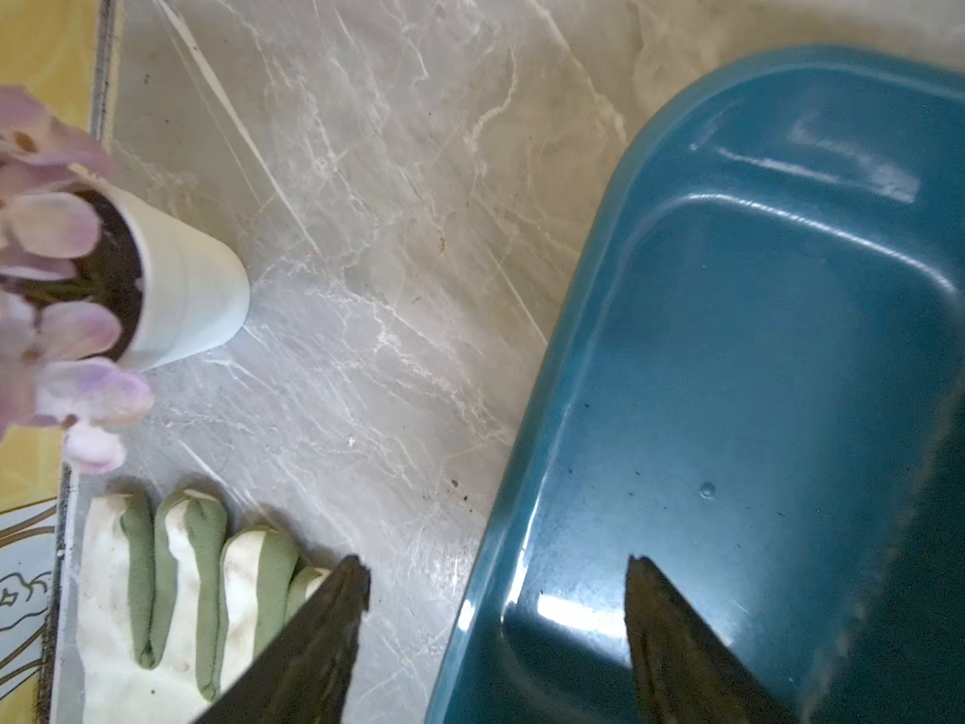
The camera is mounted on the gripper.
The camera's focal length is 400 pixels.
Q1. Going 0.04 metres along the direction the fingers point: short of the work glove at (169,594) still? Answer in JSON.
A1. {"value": true}

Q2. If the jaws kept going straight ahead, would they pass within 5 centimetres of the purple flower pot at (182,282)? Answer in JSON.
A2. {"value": false}

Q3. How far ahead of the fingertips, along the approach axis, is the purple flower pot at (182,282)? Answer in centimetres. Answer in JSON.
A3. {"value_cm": 7.8}

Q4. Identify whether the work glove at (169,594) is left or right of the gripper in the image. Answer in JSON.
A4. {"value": "left"}

